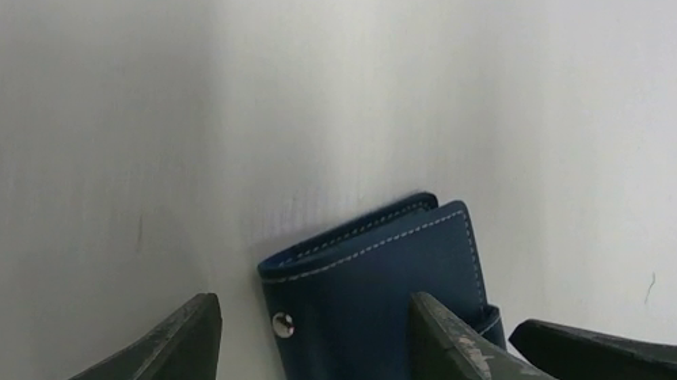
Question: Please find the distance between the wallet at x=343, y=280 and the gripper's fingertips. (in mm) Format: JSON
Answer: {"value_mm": 15}

